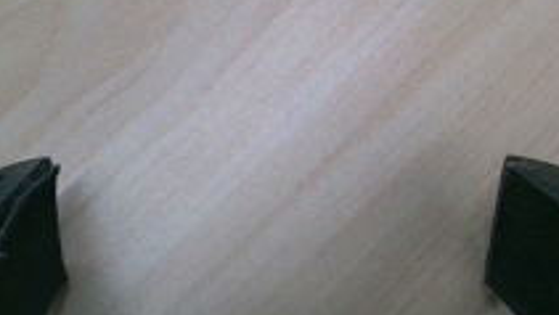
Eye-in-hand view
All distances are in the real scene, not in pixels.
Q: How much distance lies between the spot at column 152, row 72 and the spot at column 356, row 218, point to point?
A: 0.048 m
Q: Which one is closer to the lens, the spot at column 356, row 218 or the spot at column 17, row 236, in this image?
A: The spot at column 17, row 236
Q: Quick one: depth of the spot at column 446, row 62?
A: 0.119 m
